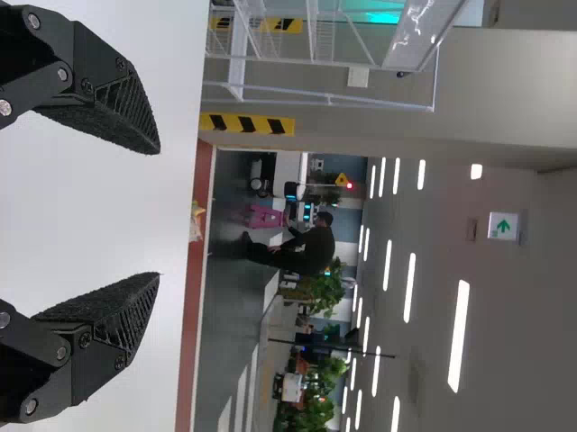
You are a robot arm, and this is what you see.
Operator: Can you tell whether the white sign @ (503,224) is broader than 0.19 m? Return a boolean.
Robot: true
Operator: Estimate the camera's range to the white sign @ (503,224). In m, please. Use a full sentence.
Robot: The white sign @ (503,224) lies at roughly 2.95 m from the camera.
